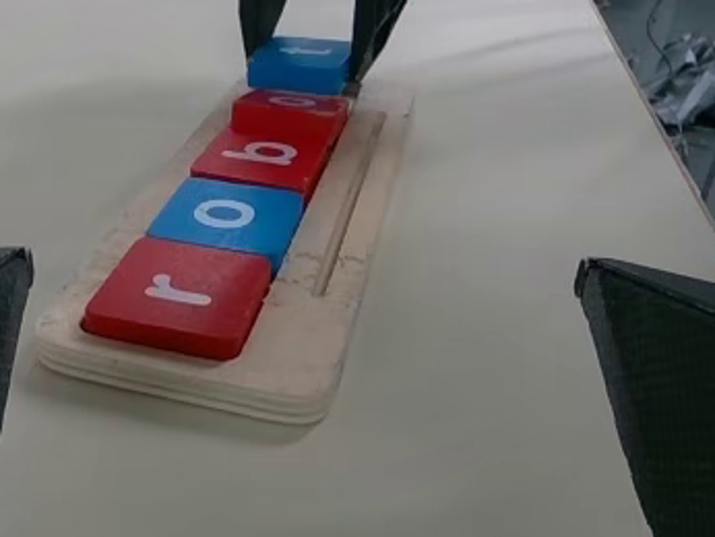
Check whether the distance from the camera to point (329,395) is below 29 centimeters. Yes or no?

Yes

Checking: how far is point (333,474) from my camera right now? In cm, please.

13.9

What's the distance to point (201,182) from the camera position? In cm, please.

19.5

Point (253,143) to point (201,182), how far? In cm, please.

3.1

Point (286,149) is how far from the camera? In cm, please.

21.9

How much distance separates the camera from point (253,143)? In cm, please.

22.1

